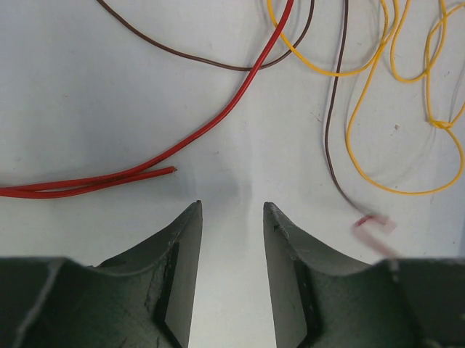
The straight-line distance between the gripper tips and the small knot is 7.4 inches.
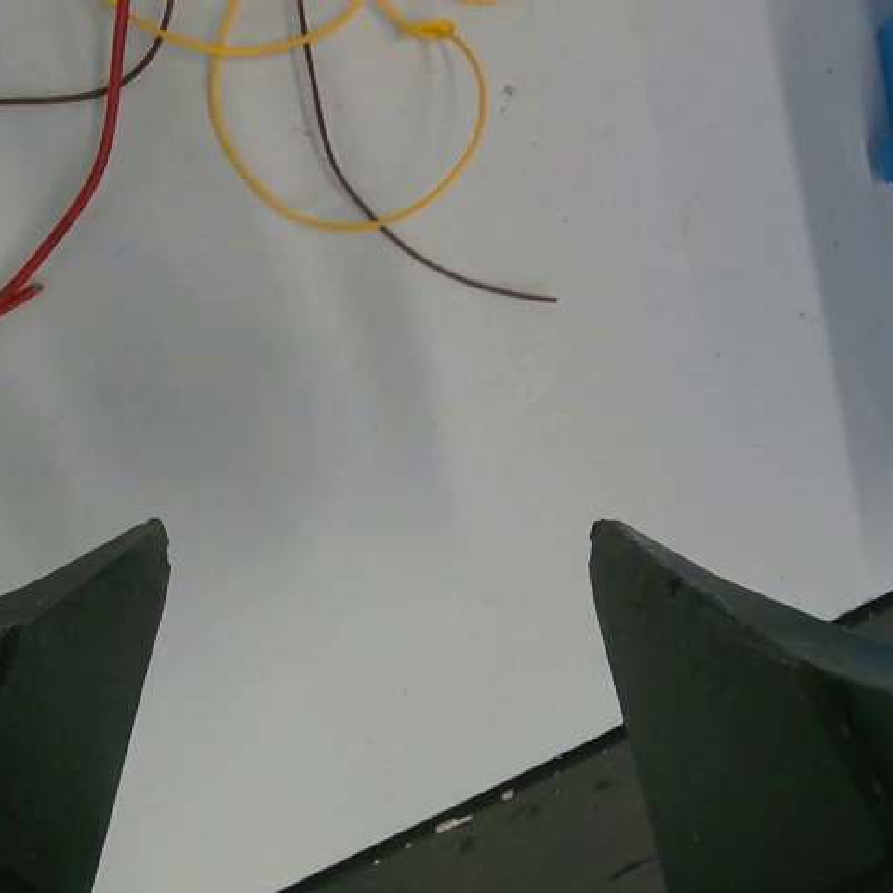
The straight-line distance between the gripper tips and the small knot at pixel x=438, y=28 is 6.6 inches.
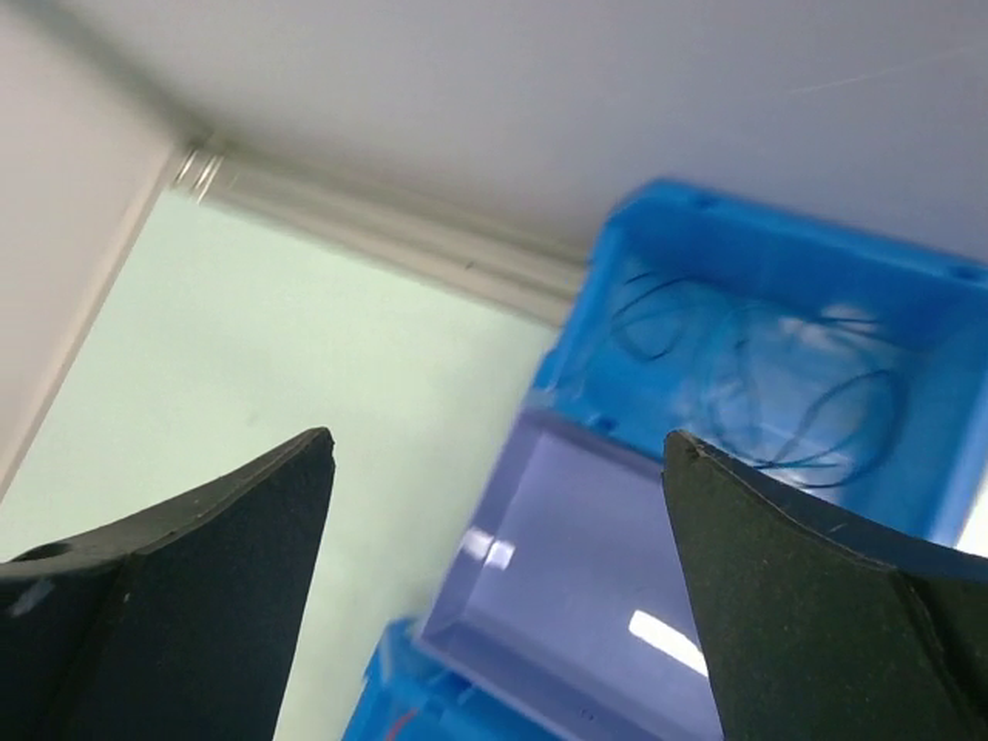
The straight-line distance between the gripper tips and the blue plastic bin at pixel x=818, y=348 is 13.4 inches.
